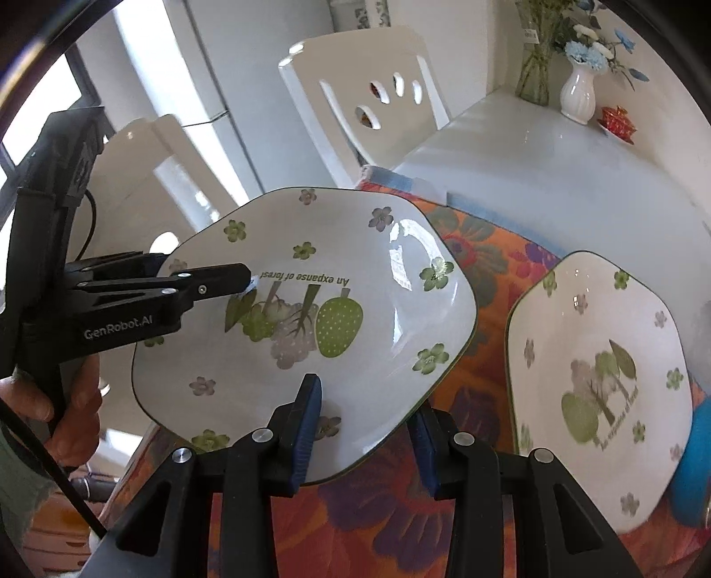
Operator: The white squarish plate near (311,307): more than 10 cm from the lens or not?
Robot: Yes
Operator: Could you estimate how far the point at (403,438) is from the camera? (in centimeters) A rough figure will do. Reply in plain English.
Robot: The depth is 14 cm.
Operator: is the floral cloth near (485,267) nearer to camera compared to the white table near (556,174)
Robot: Yes
